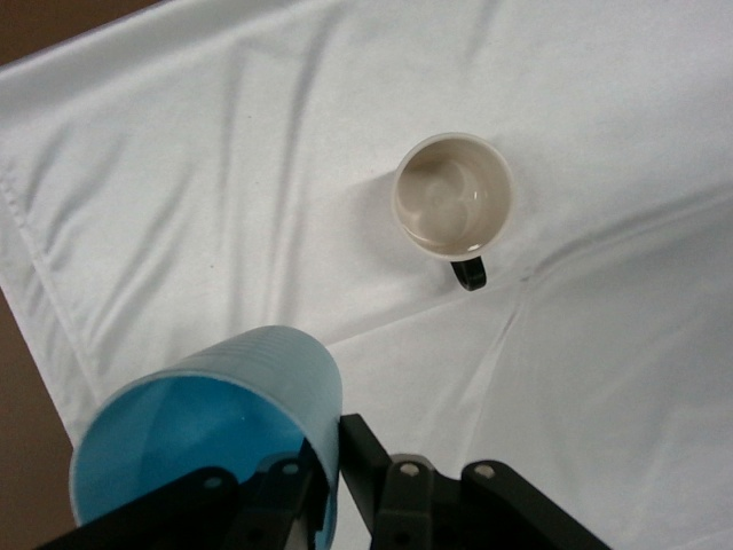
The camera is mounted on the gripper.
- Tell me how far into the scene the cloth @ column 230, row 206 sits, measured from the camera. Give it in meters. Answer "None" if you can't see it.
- The camera is separated from the cloth @ column 230, row 206 by 0.415 metres.
